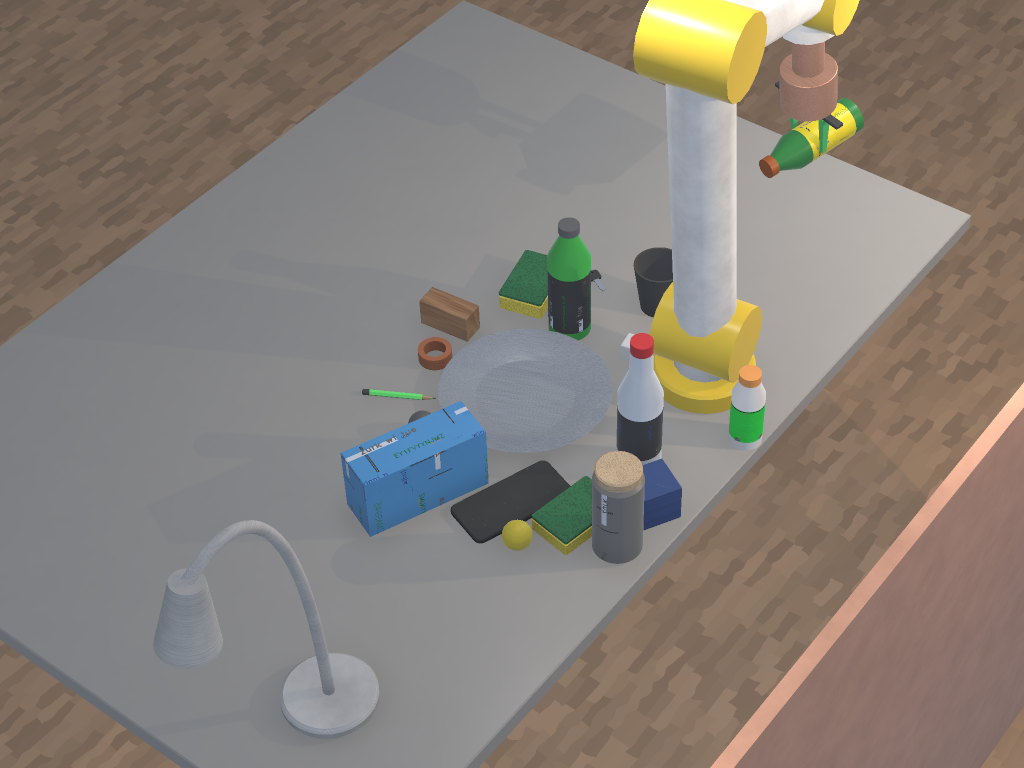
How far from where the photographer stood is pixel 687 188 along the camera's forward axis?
2.397 meters

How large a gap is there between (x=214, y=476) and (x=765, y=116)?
2240 millimetres

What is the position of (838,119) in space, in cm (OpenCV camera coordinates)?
(46.7, -37.8, 279.0)

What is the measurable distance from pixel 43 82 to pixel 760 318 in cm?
255.5

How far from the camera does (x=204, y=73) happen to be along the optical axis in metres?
4.675

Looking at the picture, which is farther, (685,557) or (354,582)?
(685,557)

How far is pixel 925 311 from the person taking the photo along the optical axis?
4.025m

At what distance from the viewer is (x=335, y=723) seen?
231.9 centimetres

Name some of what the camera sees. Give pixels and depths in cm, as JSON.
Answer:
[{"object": "block", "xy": [449, 314], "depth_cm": 277.9}]

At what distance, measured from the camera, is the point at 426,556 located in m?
2.520

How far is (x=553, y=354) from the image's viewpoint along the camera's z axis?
276.2 cm

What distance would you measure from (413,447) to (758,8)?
0.703m

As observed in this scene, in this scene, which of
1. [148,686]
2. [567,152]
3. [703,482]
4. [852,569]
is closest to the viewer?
[148,686]

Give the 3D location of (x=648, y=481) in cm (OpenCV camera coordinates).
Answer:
(17.7, 12.6, 252.4)

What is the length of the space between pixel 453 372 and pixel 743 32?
2.434ft

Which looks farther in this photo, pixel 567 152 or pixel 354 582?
pixel 567 152

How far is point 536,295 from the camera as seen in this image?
9.242 ft

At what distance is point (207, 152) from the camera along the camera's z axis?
446.0 centimetres
